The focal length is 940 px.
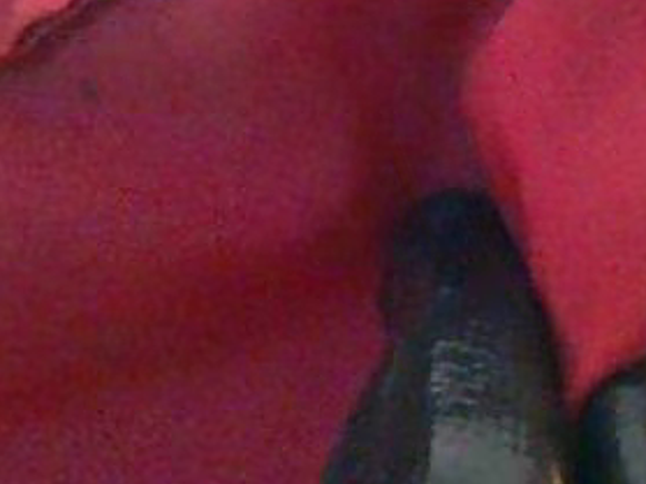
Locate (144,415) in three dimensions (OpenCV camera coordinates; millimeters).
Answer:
(-18, 18, 100)

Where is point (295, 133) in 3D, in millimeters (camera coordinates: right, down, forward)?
(-2, -10, 86)

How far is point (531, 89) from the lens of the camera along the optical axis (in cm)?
7.6

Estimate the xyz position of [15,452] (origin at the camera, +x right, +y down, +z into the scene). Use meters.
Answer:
(-0.032, 0.022, 0.102)

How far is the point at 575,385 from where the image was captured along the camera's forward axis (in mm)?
62

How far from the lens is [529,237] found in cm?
7.3

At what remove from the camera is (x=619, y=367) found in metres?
0.062

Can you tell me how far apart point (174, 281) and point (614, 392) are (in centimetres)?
4.7

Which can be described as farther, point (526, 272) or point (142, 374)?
point (142, 374)

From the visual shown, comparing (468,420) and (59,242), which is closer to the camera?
(468,420)

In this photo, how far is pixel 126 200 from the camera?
8.8cm

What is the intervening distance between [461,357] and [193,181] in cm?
3.7

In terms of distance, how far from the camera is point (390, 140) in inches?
3.46

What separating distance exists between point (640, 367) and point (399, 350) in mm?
16

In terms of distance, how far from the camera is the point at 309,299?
0.315 feet

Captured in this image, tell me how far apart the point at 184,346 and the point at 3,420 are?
22 millimetres

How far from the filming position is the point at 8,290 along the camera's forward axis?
9.2cm

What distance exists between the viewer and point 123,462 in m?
0.100

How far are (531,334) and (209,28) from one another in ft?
0.128

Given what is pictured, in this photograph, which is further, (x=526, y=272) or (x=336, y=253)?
(x=336, y=253)
